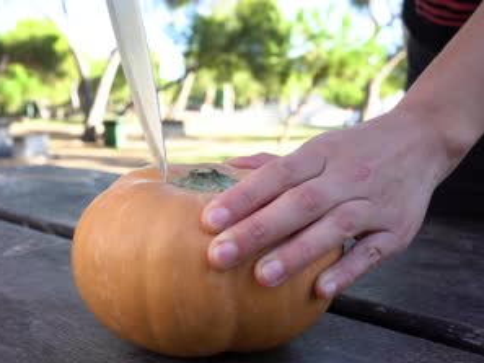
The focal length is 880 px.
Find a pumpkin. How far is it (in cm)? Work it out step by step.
Pixel: (176, 269)
Edges: (82, 217), (297, 334)
Size in the image = √((297 − 82)² + (334 − 217)²) = 245 px
Actual size ≈ 16.5 cm
Depth = focal length × actual size ÷ size in the image = 880 × 16.5 ÷ 245 = 59.3 cm
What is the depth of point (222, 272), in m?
0.58
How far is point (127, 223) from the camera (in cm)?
60.1
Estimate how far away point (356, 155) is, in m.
0.62
